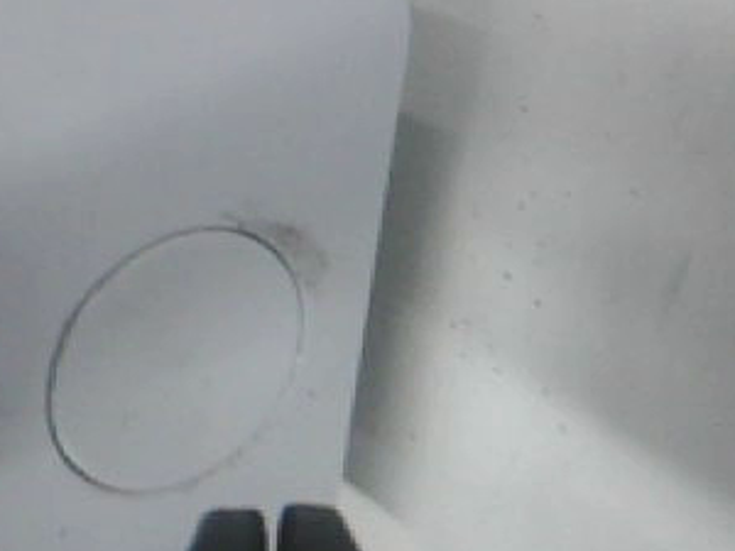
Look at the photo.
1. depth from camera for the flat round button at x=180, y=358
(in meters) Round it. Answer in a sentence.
Measured from the camera, the flat round button at x=180, y=358 is 0.14 meters away.
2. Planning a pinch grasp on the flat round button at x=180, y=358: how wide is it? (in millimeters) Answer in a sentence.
The flat round button at x=180, y=358 is roughly 35 millimeters across.
